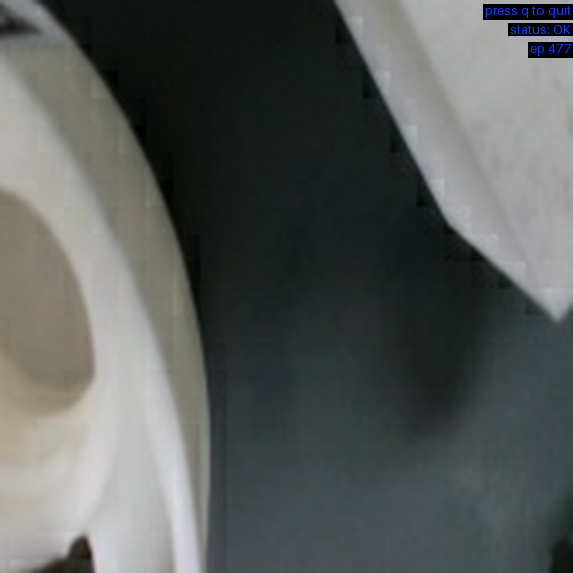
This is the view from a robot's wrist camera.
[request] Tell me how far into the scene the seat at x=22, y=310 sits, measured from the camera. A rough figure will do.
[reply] 9 cm
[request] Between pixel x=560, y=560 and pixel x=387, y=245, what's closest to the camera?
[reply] Pixel x=560, y=560
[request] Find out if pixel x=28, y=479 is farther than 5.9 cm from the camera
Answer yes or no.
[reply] Yes
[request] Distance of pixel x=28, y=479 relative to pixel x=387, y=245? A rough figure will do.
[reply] 7 cm
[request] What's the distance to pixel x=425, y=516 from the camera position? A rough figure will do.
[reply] 11 cm
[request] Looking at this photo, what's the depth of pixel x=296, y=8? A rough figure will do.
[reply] 9 cm
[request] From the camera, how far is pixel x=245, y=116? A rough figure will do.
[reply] 9 cm
